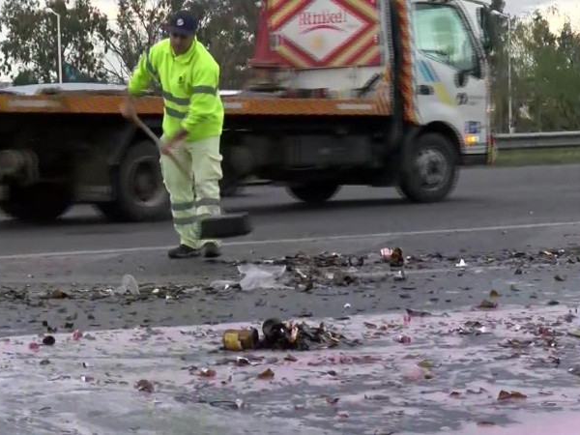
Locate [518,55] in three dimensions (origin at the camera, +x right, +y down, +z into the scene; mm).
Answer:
(11313, -8013, 66966)

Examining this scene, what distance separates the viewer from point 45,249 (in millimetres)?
10454

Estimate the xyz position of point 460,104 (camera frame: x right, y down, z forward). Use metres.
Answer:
(2.06, -1.36, 16.36)

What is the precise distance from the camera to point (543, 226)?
11.9 metres

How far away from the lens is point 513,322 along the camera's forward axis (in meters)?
6.49

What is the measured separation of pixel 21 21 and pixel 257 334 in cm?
5404

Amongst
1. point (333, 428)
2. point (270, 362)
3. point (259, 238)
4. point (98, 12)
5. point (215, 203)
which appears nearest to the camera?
point (333, 428)

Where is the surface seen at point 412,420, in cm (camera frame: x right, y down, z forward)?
(41, 68, 456)

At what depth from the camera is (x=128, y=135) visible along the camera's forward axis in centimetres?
1314

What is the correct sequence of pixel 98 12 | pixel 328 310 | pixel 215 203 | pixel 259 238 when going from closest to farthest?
pixel 328 310 → pixel 215 203 → pixel 259 238 → pixel 98 12

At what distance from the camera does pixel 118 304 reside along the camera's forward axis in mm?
7161

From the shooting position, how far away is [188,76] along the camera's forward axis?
953 centimetres

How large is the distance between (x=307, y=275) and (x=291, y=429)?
3.85 meters

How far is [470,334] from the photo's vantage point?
6.15 meters

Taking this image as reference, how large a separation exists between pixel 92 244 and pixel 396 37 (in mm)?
5844

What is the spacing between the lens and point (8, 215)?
45.4ft

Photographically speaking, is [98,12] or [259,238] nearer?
[259,238]

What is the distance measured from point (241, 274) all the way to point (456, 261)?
1.65 meters

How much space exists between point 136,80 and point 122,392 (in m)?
5.44

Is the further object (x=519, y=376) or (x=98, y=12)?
(x=98, y=12)

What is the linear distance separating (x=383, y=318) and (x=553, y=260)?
2814mm

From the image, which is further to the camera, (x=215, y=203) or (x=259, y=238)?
(x=259, y=238)

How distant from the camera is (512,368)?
5.37 metres
